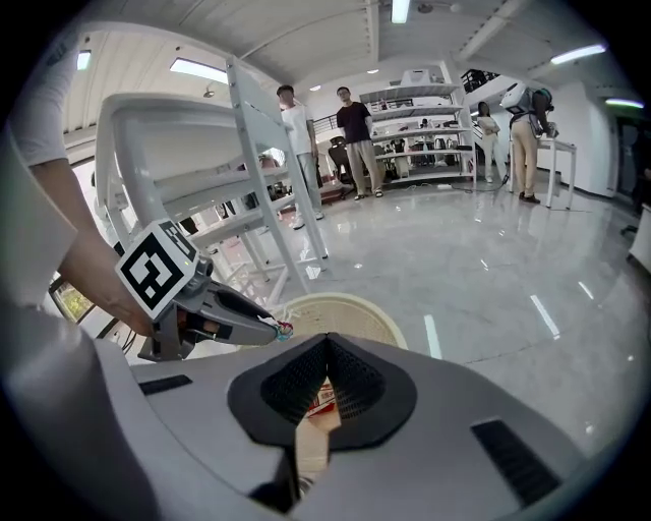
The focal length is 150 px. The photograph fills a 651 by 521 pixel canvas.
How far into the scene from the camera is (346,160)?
2478mm

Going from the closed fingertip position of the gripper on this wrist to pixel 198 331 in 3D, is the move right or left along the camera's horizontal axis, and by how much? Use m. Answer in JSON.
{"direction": "left", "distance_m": 0.129}

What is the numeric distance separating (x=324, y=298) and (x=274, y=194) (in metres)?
5.010

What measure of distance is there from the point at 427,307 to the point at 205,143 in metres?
1.045

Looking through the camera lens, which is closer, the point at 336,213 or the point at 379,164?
the point at 336,213

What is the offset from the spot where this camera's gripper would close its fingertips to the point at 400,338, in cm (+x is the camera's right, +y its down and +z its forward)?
(10.6, 5.4, 7.9)

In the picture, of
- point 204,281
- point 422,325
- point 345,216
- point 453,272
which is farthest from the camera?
point 345,216

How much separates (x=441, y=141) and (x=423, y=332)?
3.303m

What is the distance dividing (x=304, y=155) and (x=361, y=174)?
113.8 cm

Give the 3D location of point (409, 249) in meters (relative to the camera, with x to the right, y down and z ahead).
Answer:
(0.466, -0.059, 0.817)

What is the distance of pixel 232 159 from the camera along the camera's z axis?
0.778m

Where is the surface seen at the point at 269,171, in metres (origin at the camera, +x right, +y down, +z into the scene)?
(-0.262, -0.397, 0.608)

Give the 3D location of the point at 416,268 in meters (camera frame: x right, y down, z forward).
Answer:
(0.419, 0.037, 0.666)

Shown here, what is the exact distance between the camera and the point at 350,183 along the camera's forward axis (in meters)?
2.891

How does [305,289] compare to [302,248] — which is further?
[302,248]

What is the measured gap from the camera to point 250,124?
11.02 inches

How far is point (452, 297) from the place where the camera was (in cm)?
46.9

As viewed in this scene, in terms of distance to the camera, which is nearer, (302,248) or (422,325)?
(422,325)

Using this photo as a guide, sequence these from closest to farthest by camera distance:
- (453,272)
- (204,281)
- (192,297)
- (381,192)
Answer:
(192,297) → (204,281) → (453,272) → (381,192)

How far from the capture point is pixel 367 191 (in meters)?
2.763

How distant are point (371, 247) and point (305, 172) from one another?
136.4 centimetres

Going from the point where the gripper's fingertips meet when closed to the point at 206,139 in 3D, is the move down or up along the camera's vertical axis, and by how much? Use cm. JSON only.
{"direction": "up", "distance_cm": 50.6}

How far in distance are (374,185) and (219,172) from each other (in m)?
2.267

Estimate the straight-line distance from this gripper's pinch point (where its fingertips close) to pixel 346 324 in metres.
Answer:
0.197

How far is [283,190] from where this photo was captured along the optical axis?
167.95 inches

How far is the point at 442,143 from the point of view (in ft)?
6.459

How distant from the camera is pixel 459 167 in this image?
2418mm
